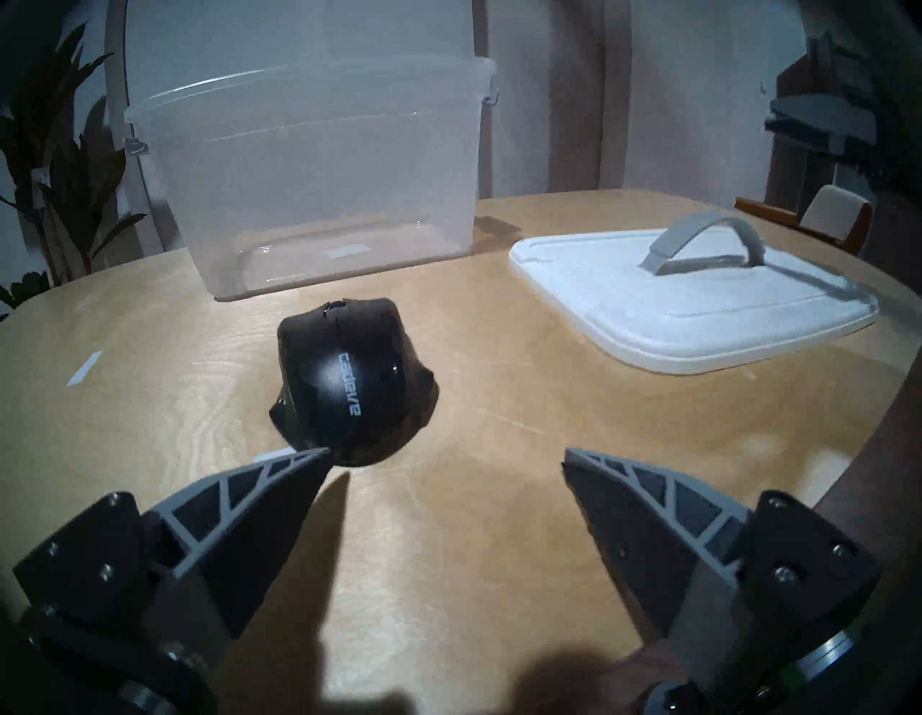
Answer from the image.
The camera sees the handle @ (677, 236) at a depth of 244 mm.
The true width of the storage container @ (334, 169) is 158 mm.
